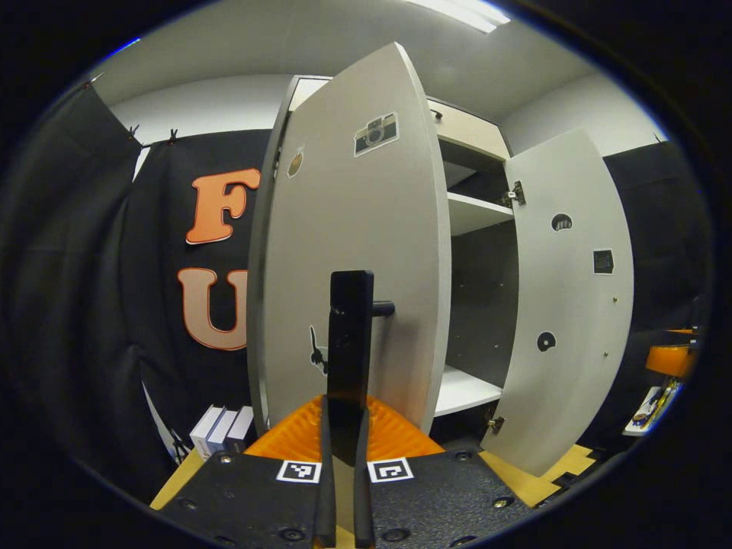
Q1. Compute the norm of the vector from the surface at (329, 252) to the surface at (343, 360). Answer in mm. Leave out the unit.
A1. 68

Q2. Report the depth value at the surface at (343, 360). Answer in mm. Leave out the unit.
A2. 101

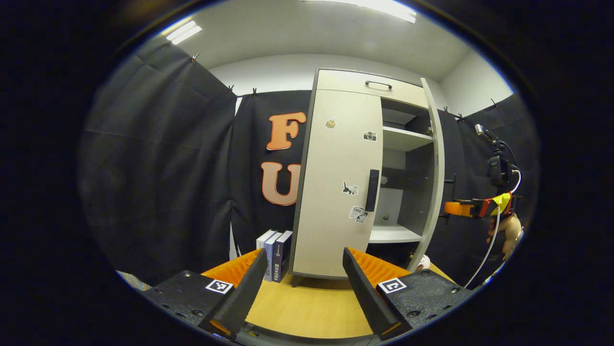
Q3. Compute the norm of the vector from the surface at (282, 180) to the surface at (244, 117). Answer in mm. Leave out the unit.
A3. 674

Q4. Report the depth value at the surface at (263, 137). Answer in mm. Leave out the unit.
A4. 1077

